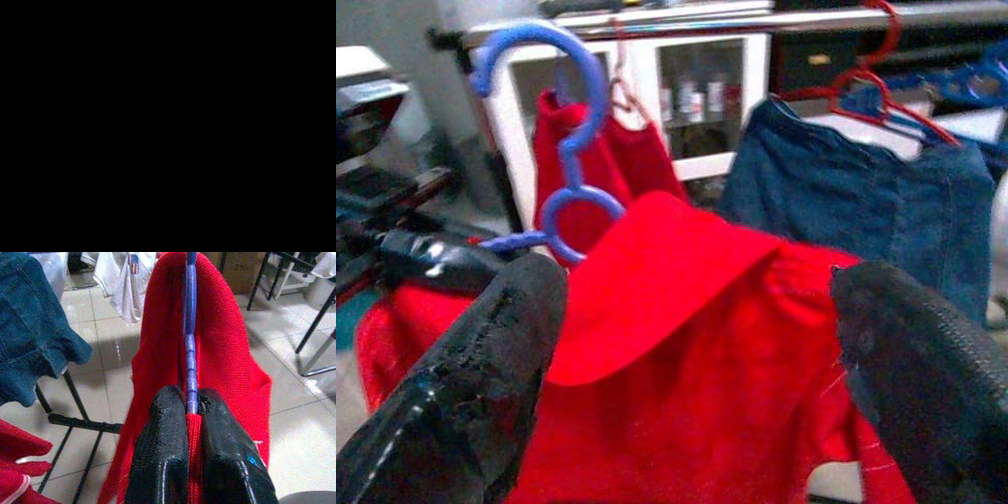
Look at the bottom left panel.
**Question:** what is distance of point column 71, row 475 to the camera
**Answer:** Approximately 80.6 cm

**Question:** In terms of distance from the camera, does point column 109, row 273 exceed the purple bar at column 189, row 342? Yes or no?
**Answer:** Yes

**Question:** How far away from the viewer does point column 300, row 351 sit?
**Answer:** Approximately 139.3 cm

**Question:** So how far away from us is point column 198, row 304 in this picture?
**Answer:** Approximately 11.5 cm

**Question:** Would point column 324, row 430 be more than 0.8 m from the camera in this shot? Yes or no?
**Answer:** Yes

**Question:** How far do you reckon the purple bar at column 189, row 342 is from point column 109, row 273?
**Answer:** Approximately 62.2 cm

